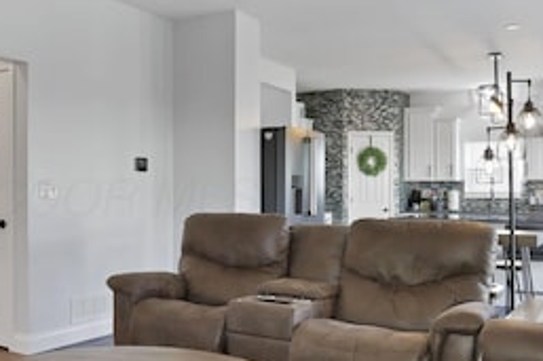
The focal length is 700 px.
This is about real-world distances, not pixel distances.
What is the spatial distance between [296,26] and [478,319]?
3.97 metres

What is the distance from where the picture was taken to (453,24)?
260 inches

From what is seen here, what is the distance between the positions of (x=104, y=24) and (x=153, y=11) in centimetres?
58

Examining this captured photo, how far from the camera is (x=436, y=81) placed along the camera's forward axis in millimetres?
9894

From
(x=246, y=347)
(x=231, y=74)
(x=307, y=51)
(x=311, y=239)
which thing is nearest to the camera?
(x=246, y=347)

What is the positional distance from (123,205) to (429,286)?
100 inches

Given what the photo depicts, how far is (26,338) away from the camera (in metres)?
4.50

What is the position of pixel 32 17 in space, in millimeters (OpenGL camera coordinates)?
(-1617, 1110, -4550)

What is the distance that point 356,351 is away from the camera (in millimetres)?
3228

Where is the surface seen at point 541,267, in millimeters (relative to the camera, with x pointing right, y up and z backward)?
(3024, -1016, -8941)

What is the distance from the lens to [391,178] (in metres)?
10.5

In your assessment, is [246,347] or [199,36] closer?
[246,347]

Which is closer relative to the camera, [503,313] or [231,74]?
[503,313]

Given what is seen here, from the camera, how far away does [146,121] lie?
570 centimetres

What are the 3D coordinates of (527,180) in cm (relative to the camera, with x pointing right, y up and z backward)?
(324, -1, -1014)

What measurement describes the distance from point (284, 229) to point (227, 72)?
196 cm

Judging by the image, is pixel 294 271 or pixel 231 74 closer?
pixel 294 271

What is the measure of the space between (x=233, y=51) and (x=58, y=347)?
274 cm

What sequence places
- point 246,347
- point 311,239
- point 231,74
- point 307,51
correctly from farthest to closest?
point 307,51
point 231,74
point 311,239
point 246,347

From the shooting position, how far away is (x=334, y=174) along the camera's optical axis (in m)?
10.4

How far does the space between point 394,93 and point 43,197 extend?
278 inches

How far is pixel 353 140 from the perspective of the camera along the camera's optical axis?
10.5 meters

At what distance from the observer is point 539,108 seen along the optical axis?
9865mm
